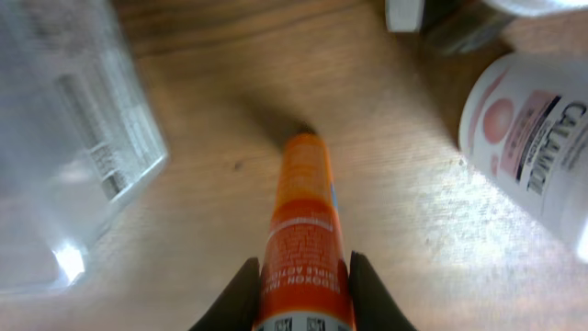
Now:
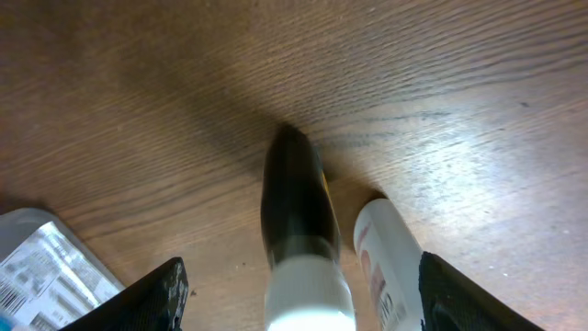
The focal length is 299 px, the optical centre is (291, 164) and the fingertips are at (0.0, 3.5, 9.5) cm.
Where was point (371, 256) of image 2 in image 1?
[516, 97]
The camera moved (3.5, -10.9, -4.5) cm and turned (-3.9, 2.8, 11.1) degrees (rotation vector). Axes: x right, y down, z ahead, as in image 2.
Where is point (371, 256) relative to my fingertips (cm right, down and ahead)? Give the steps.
Match in image 1: (516, 97)
Lens distortion: small
Without the rotation = (516, 97) rotated by (3.9, -2.8, -11.1) degrees = (480, 37)
Shift in y = 37 - 256 = -219 px
Pixels from centre = 37 - 164 = -127 px
Depth = (focal length × move down - pixels from centre × move ahead) / shift = (299 × (-10.9) - (-127) × (-4.5)) / (-219) = (-3259.1 - 571.5) / (-219) = -3830.6 / (-219) = 17.5 cm
Right of the camera = (x - centre x) × depth / focal length = (371 - 291) × 17.5 / 299 = 4.7 cm
Down from the camera = (y - centre y) × depth / focal length = (256 - 164) × 17.5 / 299 = 5.4 cm
From the fingertips = (right, down, depth) - fingertips = (4.7, 5.4, 17.5) - (0.0, 3.5, 9.5) = (4.7, 1.9, 8.0) cm
Between the fingers? no
